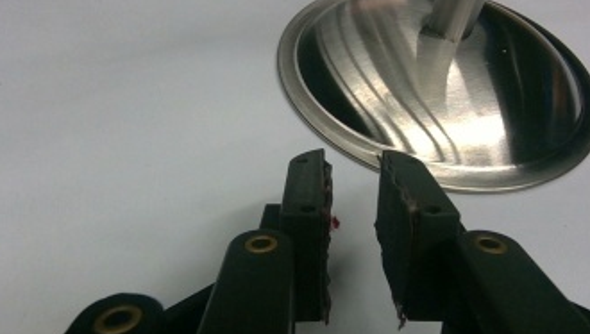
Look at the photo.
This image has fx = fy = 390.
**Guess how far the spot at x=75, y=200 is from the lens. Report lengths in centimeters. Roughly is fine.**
around 13 cm

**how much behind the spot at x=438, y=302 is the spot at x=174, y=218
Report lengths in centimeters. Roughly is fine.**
around 5 cm

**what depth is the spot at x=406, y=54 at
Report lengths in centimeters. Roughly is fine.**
around 17 cm

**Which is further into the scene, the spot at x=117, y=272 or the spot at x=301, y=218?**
the spot at x=117, y=272

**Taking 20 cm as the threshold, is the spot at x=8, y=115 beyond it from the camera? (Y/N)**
N

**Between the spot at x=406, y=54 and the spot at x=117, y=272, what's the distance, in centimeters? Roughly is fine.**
around 14 cm

